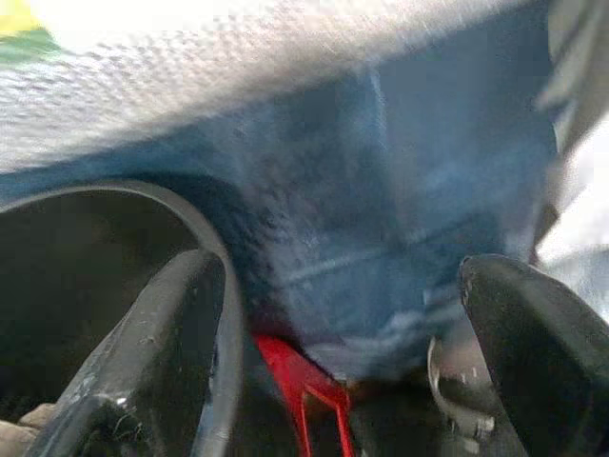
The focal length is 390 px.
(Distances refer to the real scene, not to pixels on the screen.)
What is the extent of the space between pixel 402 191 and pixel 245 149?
14.1 centimetres

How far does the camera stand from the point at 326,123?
27.7 cm

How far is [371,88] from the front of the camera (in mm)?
259

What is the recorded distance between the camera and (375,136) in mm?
292

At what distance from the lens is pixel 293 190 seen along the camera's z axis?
321mm

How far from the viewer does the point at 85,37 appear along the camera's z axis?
184 millimetres

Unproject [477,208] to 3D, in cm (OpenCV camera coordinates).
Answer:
(16.1, -2.1, 37.3)

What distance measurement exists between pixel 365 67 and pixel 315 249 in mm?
183

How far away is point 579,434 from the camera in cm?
6.4

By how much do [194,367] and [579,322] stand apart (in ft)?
0.229

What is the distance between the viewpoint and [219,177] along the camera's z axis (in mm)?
301

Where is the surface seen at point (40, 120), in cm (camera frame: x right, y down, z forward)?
(-15.4, -6.2, 21.3)

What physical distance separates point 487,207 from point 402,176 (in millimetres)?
111

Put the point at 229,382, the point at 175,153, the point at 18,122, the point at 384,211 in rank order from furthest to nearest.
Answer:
the point at 384,211 > the point at 175,153 > the point at 18,122 > the point at 229,382

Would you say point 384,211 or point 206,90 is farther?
point 384,211

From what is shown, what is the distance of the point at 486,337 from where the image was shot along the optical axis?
0.090 meters

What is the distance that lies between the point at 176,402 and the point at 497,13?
286mm

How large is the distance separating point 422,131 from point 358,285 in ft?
0.623

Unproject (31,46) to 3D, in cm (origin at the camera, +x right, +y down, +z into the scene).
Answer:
(-13.4, -8.8, 17.9)

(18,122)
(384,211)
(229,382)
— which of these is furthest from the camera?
(384,211)

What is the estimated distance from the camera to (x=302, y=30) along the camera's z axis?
22.3 cm

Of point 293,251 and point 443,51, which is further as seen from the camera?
point 293,251

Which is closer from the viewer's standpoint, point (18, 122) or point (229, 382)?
point (229, 382)
